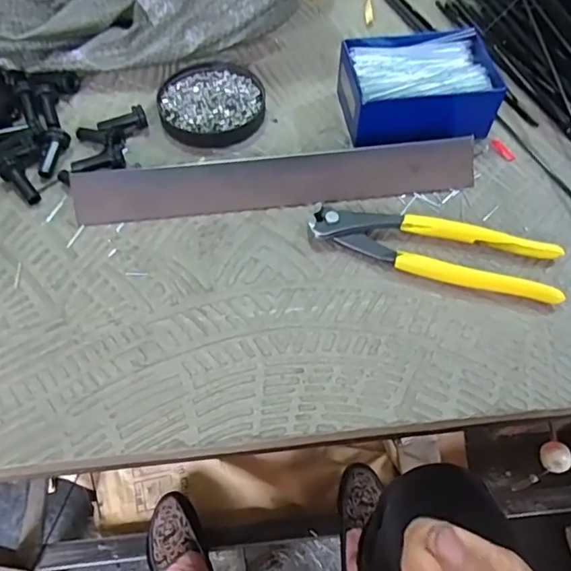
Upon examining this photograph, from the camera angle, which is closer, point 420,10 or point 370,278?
point 370,278

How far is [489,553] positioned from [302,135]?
315mm

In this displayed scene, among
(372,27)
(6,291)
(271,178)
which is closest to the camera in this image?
(6,291)

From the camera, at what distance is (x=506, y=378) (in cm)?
31.4

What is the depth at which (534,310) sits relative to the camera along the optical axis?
0.340 metres

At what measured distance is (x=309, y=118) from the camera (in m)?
0.440

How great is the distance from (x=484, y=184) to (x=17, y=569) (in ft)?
2.813

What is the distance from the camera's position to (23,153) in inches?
15.69

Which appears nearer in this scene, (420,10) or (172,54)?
(172,54)

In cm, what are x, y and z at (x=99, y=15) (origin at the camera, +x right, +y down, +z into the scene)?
(-14.9, -21.6, 42.9)

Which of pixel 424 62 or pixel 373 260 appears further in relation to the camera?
pixel 424 62

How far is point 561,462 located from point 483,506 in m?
0.301

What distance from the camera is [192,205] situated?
0.380 meters

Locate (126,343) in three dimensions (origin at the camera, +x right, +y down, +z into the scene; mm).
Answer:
(-96, 35, 325)

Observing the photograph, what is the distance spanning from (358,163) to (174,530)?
0.690 metres

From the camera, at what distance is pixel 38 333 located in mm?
328

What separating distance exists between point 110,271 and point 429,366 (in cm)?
21.1

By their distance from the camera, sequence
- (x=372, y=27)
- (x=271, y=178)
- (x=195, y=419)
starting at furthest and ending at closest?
1. (x=372, y=27)
2. (x=271, y=178)
3. (x=195, y=419)

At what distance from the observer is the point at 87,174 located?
1.204ft

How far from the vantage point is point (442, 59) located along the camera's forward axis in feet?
1.372

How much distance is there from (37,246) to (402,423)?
0.866ft

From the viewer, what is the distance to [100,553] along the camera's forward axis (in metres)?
0.861

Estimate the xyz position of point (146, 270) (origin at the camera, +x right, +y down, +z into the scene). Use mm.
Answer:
(-92, -10, 354)
